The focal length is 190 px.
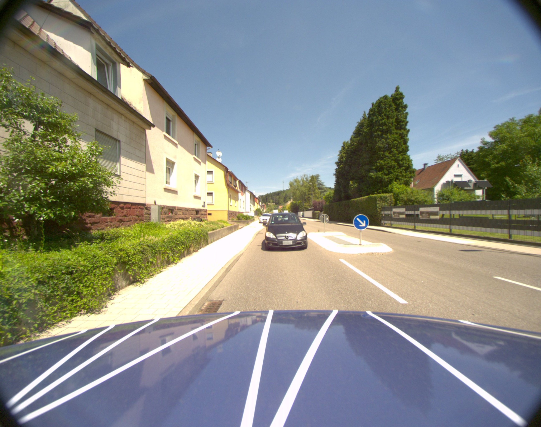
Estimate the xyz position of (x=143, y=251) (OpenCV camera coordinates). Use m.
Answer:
(-2.91, 0.81, 4.34)

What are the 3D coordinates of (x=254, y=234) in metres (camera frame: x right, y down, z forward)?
(-1.24, 1.40, 14.11)

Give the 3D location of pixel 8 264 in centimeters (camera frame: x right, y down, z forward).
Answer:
(-409, 75, 294)

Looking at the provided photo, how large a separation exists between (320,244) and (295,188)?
55214 millimetres

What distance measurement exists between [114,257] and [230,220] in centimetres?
2270

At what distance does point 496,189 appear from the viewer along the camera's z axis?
29.6 metres

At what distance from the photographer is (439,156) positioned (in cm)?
6012

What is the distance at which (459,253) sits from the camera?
707 cm

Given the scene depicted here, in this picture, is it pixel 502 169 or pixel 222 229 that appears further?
pixel 502 169

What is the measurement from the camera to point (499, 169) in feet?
97.8

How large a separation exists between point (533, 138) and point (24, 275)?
48.6m

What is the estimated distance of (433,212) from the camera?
1129cm

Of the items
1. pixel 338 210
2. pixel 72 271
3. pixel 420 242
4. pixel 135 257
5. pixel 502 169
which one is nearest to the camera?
pixel 72 271

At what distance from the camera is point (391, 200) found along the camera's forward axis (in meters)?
16.8

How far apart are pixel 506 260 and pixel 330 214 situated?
24.4 m

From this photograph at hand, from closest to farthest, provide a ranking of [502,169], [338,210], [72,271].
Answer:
[72,271] → [338,210] → [502,169]

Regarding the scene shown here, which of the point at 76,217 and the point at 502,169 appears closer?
the point at 76,217

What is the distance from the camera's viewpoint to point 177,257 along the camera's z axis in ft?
18.2

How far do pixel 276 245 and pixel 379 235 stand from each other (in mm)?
8928

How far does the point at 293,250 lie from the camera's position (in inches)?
337

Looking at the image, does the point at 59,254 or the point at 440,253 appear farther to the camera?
the point at 440,253

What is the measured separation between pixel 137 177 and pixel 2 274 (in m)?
6.28

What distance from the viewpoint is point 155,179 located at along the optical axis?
9445 mm
